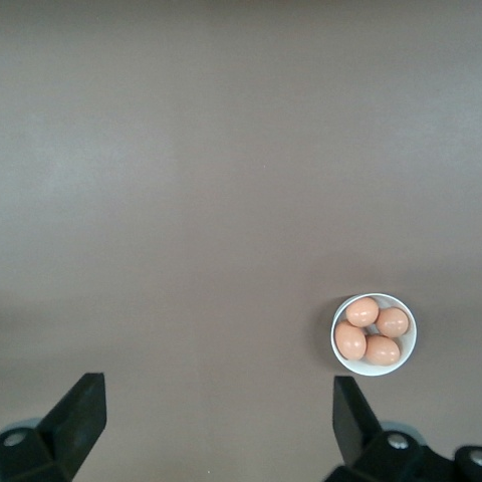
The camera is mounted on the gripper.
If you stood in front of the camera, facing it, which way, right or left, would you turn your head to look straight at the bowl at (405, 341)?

left

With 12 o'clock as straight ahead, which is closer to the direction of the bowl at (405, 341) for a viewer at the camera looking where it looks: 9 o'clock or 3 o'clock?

3 o'clock

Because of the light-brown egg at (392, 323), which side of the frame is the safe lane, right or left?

left

